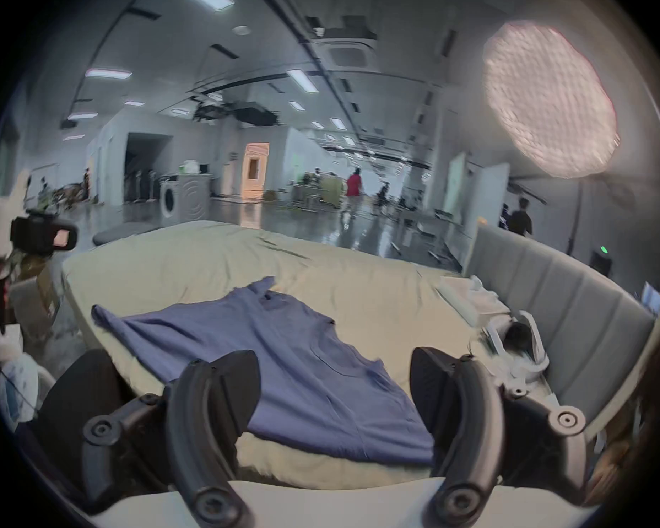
Input: How far into the scene is the point at (247, 144), counting from the camera?
[a] 24.597 metres
[b] 15.814 metres
[c] 10.167 metres
[d] 6.536 metres
Output: d
Input: distance from camera to the point at (259, 272)?
[a] 1.391 metres
[b] 0.727 metres
Output: b
Input: Which is nearer to us in this shot, the point at (402, 331) or the point at (222, 340)?
[a] the point at (222, 340)
[b] the point at (402, 331)
Output: a
